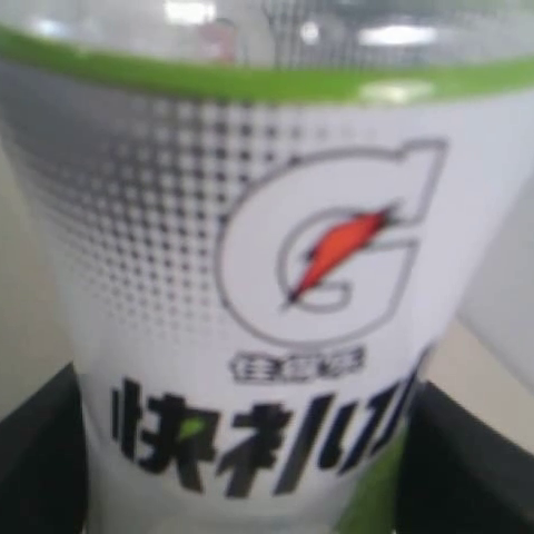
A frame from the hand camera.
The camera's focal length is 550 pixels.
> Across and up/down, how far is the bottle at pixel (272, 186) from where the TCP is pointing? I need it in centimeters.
Right: 0.2 cm, up: 6.0 cm.
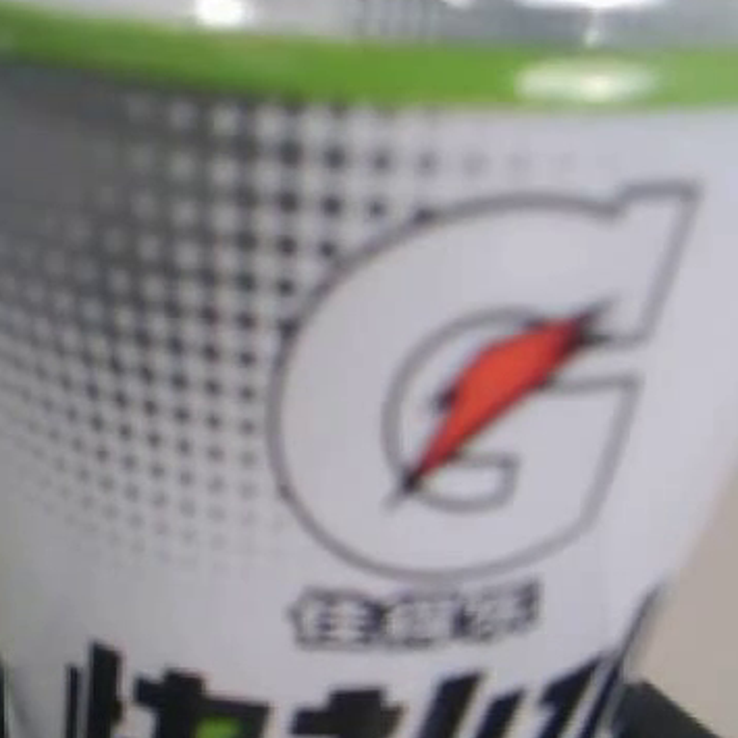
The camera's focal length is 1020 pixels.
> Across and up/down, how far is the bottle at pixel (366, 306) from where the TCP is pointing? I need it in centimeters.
Right: 0.3 cm, up: 6.0 cm.
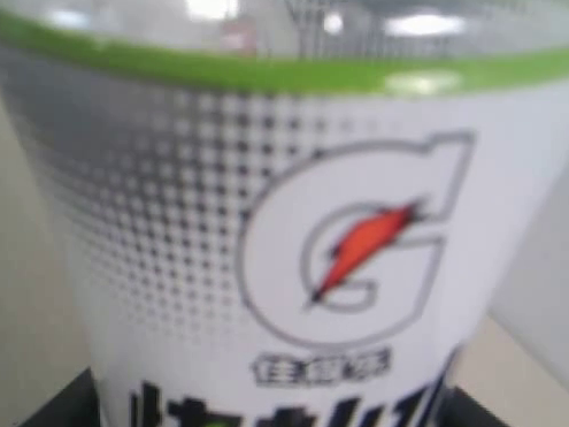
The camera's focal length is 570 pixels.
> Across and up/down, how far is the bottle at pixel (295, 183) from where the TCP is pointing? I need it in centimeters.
Right: 0.2 cm, up: 6.1 cm.
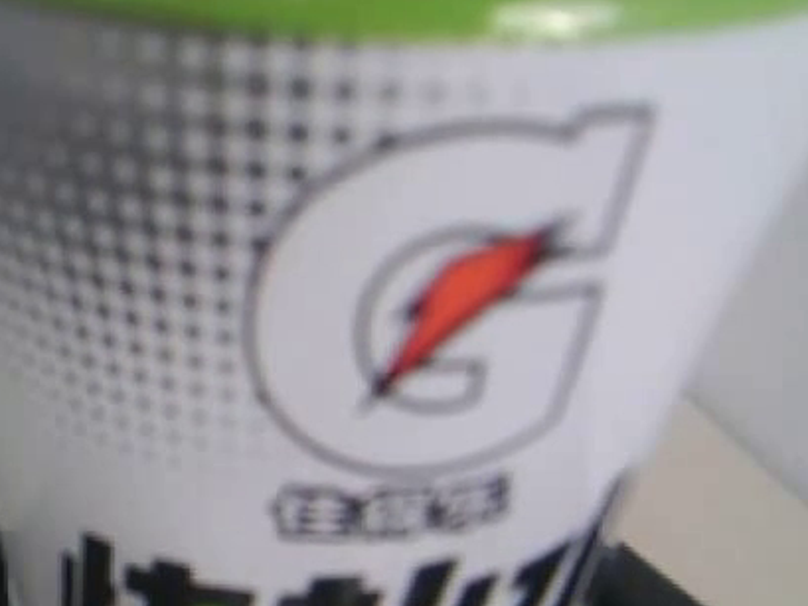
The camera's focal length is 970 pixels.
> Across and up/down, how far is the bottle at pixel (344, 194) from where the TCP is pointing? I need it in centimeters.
Right: 0.2 cm, up: 6.0 cm.
